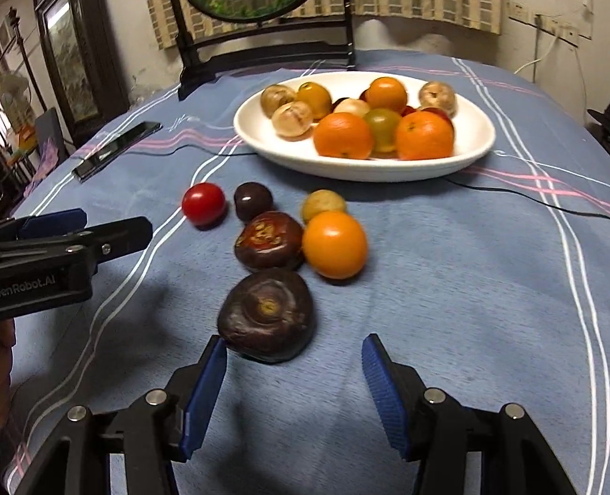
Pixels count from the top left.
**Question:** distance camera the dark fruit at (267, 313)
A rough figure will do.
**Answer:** about 13 cm

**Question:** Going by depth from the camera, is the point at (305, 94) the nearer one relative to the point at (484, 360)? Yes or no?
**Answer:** no

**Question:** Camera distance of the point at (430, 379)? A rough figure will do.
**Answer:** about 11 cm

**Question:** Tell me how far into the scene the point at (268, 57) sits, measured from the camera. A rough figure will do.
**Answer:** about 48 cm

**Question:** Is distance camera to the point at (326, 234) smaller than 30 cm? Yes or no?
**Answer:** yes

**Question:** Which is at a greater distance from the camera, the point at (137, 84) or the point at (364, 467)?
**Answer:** the point at (137, 84)

